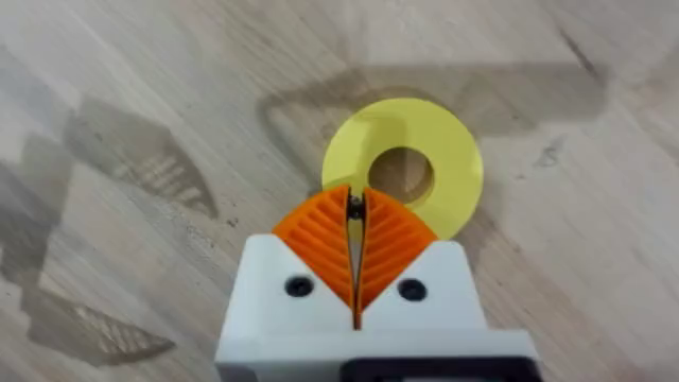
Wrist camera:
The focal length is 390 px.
What's the range from the camera to the point at (499, 160)? Round it. -> 9 inches
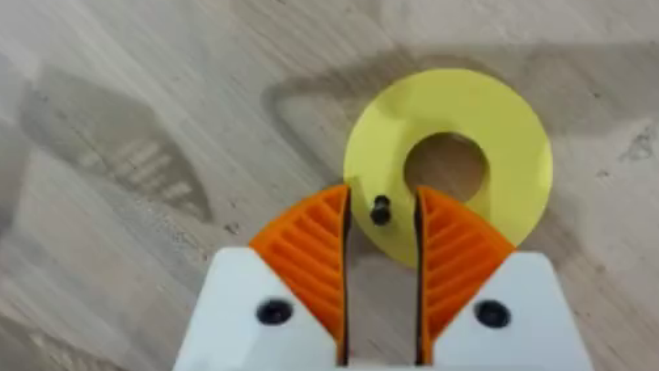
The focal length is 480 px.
What's the range from the camera to the point at (488, 354)? Round it. -> 5 inches
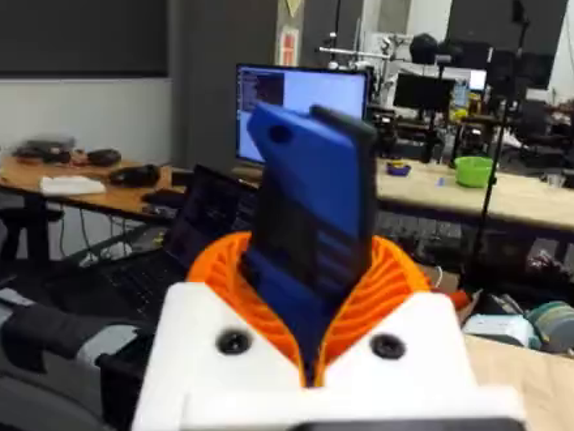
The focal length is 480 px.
What's the range from the camera to the point at (432, 45)? Round it. -> 221 inches
